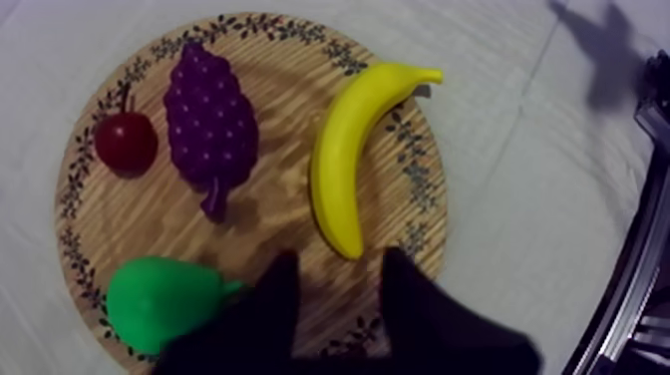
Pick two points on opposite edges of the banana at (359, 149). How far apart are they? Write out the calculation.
Actual size ≈ 13.4 cm
Opposite edges: (322, 231), (399, 64)
Size in the image = √((399 - 322)² + (231 - 64)²) = 184 px
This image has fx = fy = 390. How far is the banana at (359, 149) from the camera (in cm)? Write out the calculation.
Depth = focal length × actual size / size in the image = 390 × 13.4 / 184 = 28.4 cm
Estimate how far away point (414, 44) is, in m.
0.32
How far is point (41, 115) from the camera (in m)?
0.32
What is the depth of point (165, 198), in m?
0.29
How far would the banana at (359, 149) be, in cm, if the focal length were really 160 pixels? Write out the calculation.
Depth = focal length × actual size / size in the image = 160 × 13.4 / 184 = 11.7 cm
